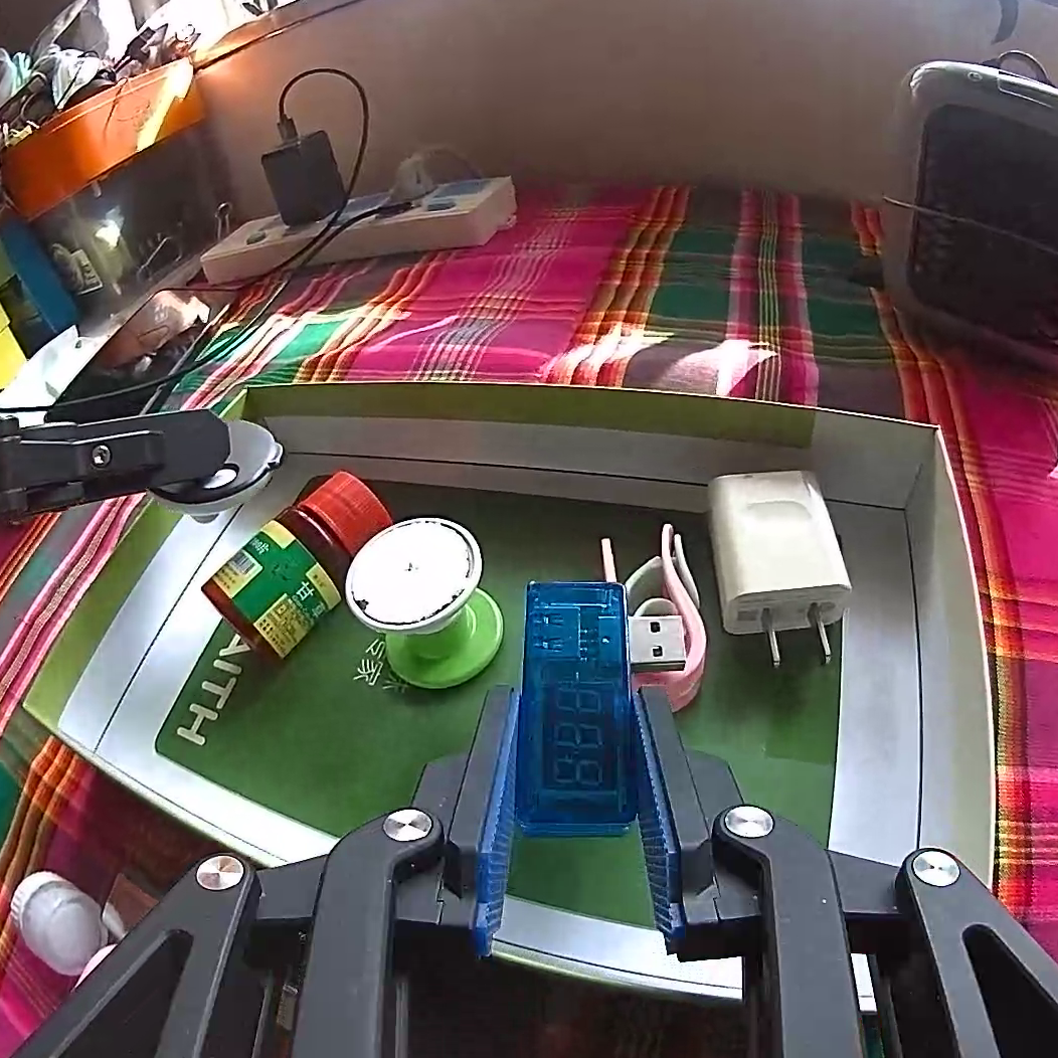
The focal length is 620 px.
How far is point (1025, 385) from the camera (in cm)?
21.6
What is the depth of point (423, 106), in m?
0.402
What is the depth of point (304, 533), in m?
0.161
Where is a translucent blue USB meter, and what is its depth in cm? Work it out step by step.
Pixel: (578, 701)
Edge pixels: (576, 581), (576, 836)
Size in pixels = 836 - 581 = 255 px
Actual size ≈ 5.3 cm
Distance from the camera = focal length * actual size / size in pixels = 620 * 5.3 / 255 = 12.9 cm
